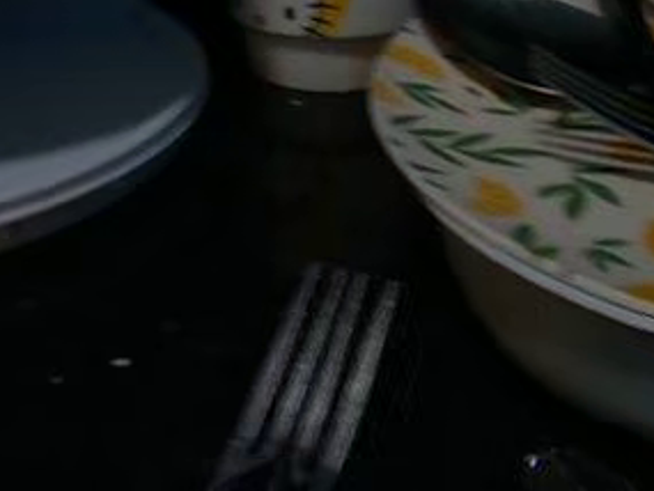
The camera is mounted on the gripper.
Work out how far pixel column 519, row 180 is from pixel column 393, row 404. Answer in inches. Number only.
2.1
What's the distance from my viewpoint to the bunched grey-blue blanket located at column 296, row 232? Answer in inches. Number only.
no bunched grey-blue blanket in view
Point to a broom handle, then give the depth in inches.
broom handle not visible
